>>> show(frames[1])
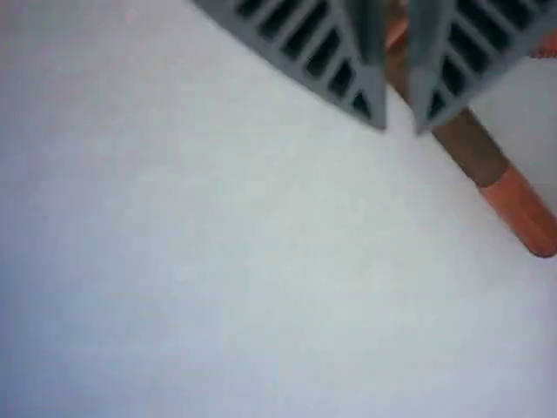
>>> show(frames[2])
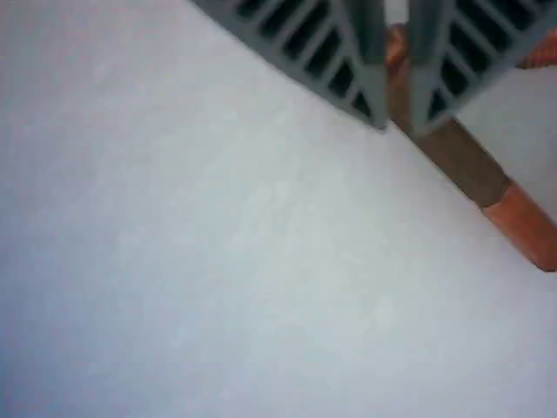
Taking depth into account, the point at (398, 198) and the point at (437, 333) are 2 in apart.
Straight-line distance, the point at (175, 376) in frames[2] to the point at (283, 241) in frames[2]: 3 in.
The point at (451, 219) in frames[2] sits 7 in from the camera.
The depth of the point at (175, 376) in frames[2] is 6 in.
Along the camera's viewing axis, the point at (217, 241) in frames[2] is 7 in out.
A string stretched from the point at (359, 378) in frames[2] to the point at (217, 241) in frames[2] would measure 3 in.
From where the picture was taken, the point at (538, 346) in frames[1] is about 6 in away.
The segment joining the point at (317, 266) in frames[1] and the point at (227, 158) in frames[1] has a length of 3 in.
